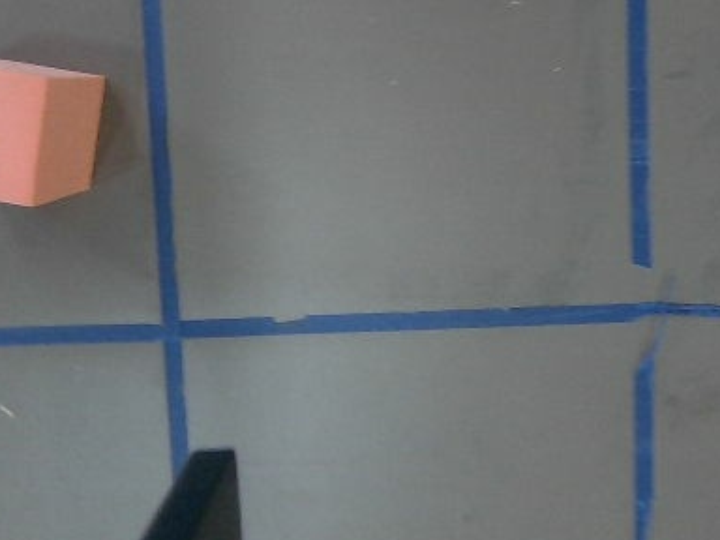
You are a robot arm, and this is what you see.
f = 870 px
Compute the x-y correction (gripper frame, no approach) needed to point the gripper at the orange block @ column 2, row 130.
left: 20.5cm, then up: 4.3cm

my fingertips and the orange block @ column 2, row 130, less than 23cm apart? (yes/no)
no

